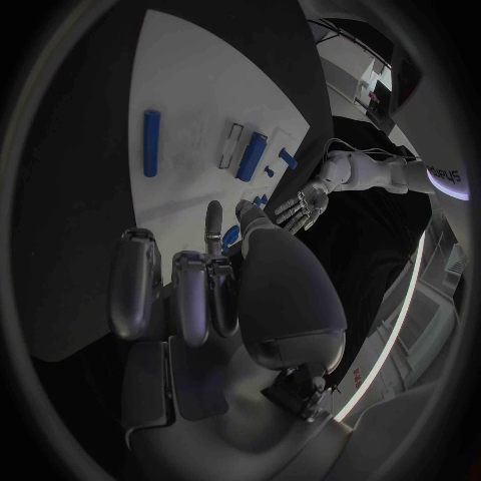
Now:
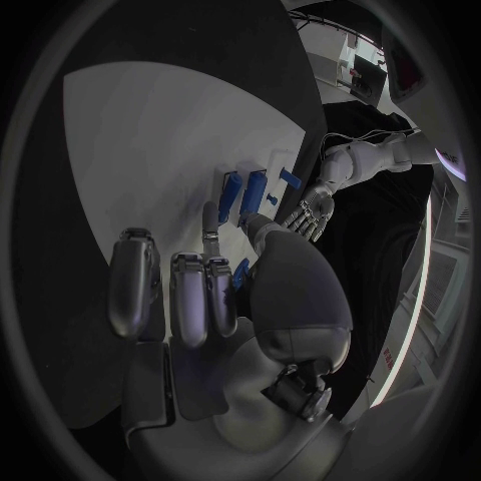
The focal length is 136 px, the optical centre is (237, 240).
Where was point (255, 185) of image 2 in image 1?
[255, 146]
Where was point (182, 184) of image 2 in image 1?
[200, 119]
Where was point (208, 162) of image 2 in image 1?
[223, 111]
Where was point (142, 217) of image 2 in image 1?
[165, 130]
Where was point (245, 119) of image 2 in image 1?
[257, 90]
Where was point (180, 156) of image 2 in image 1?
[204, 97]
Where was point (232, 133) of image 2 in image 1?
[245, 97]
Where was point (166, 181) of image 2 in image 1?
[190, 110]
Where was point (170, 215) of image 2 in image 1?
[185, 140]
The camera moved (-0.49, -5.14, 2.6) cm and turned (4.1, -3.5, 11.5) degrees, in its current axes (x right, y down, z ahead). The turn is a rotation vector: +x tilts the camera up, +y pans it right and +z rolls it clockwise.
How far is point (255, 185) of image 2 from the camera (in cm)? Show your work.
Same point in image 1: (255, 146)
Lens distortion: too large to triangulate
Depth by eye ≈ 15.9 cm
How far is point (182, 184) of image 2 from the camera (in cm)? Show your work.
Same point in image 1: (200, 119)
Lens distortion: too large to triangulate
Depth by eye ≈ 11.3 cm
